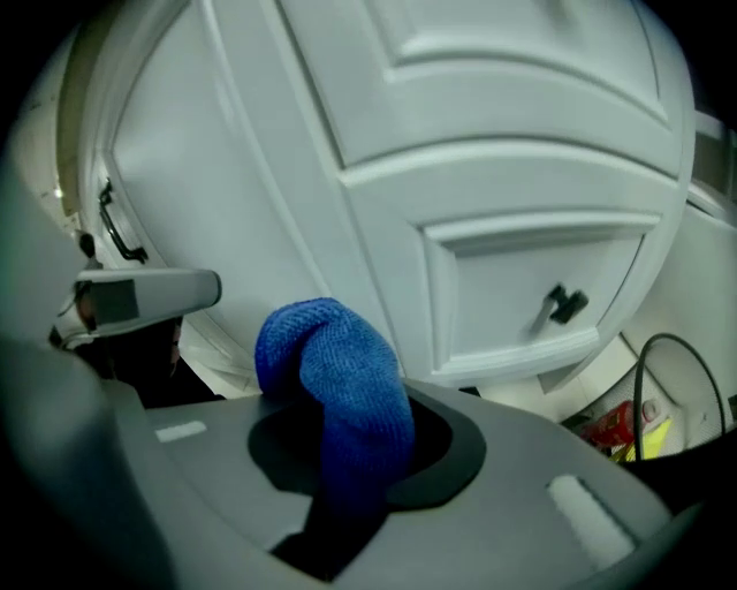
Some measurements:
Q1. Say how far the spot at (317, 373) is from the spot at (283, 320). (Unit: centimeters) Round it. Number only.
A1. 3

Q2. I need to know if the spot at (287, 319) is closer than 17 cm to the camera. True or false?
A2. true

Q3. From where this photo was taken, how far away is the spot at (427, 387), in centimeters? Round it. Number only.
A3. 8

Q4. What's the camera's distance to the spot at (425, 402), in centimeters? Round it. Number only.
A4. 7

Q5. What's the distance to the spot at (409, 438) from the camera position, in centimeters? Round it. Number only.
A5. 6

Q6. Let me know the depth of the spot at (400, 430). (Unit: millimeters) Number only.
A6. 61

